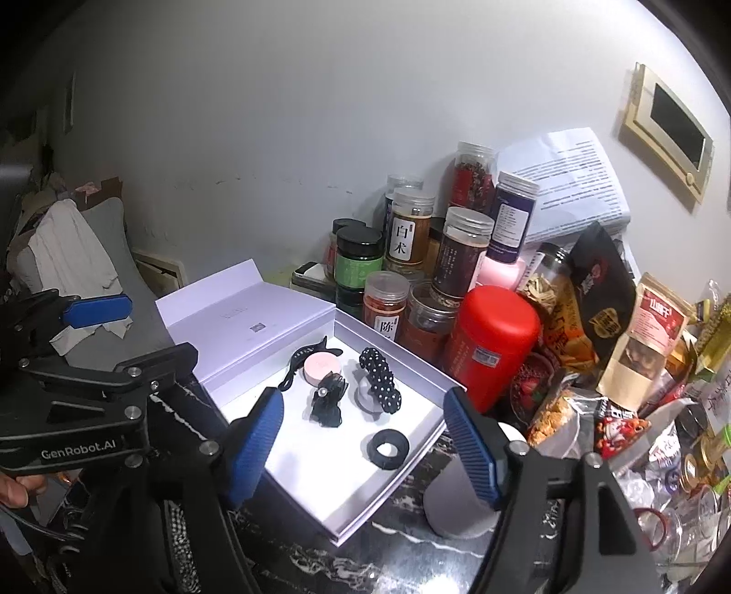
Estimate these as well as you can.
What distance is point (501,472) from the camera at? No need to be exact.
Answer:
0.07 m.
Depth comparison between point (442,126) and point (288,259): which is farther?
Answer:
Point (288,259).
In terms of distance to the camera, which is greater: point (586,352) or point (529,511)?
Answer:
Point (586,352).
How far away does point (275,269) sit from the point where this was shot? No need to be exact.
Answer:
0.64 m.
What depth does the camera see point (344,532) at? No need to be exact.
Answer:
0.18 m.
